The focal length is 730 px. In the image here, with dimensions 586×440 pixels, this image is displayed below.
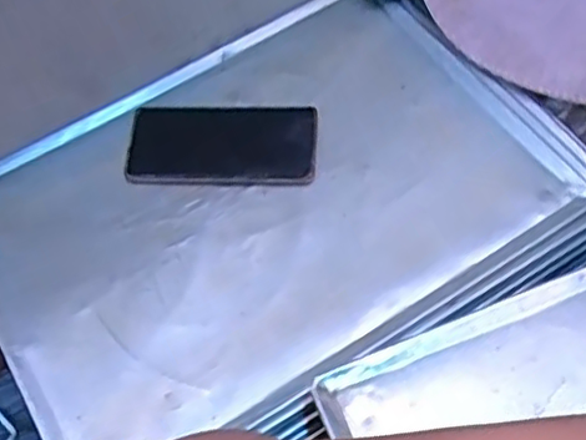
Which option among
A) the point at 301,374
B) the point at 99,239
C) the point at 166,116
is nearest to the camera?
the point at 301,374

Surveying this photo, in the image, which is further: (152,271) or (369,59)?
(369,59)

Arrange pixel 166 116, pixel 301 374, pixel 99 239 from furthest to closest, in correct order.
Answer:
pixel 166 116 > pixel 99 239 > pixel 301 374

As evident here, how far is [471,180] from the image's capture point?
59.0 centimetres

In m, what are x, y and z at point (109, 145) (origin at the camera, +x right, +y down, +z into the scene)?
(-0.159, -0.065, 0.639)

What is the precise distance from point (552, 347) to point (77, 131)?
17.13 inches

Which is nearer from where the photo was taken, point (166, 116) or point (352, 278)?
point (352, 278)

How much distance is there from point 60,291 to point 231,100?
0.722 ft

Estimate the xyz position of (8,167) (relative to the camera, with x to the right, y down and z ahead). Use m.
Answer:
(-0.252, -0.046, 0.653)

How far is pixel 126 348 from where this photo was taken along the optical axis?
549mm

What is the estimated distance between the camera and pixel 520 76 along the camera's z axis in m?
0.624

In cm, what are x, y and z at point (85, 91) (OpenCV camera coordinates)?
(-18.6, -11.5, 66.2)

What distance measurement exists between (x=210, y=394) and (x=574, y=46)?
0.409 metres

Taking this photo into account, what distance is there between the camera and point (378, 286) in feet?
1.832

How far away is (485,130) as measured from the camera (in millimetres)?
606

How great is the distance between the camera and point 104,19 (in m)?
0.621

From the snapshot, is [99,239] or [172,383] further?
[99,239]

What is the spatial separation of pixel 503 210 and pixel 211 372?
25.8cm

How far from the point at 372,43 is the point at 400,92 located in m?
0.061

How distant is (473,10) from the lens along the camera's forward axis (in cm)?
64.2

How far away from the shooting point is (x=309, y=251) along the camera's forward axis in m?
0.578

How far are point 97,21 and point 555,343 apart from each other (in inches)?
17.37

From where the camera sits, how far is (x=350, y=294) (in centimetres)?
55.8
